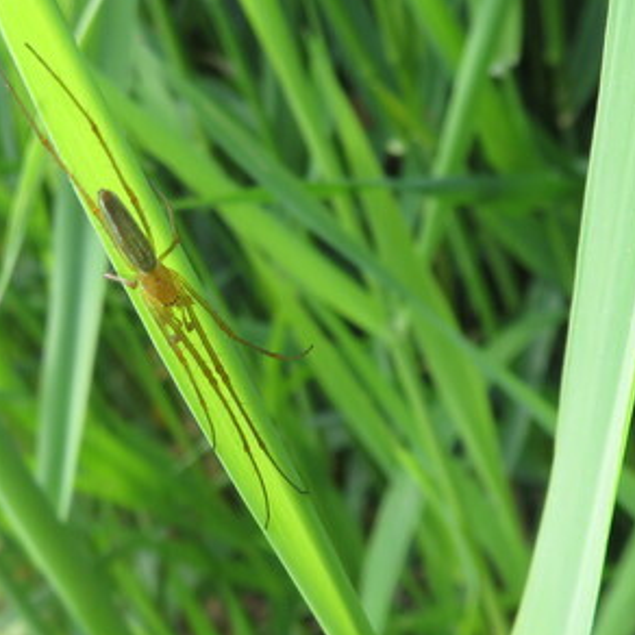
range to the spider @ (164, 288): 0.064 m
